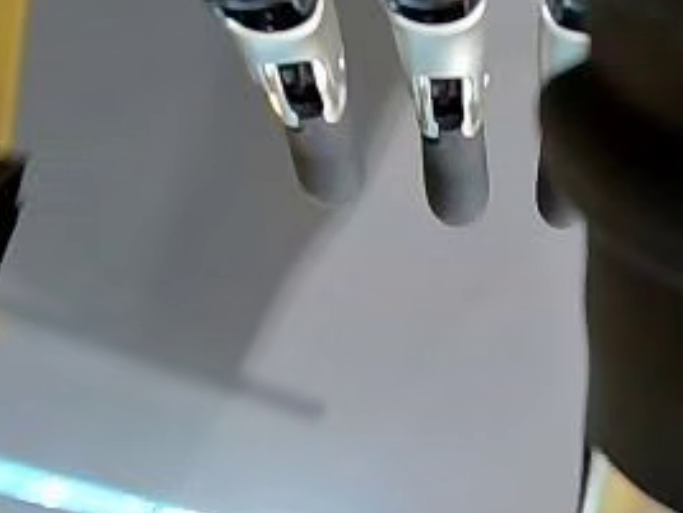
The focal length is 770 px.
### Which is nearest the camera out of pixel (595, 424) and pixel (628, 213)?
Pixel (628, 213).

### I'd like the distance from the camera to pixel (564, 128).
About 76 millimetres.

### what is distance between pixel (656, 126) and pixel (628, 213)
About 8 millimetres.

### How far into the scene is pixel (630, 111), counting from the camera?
About 69 millimetres.

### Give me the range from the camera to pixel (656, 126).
About 67 millimetres.

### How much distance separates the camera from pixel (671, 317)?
About 74 millimetres.

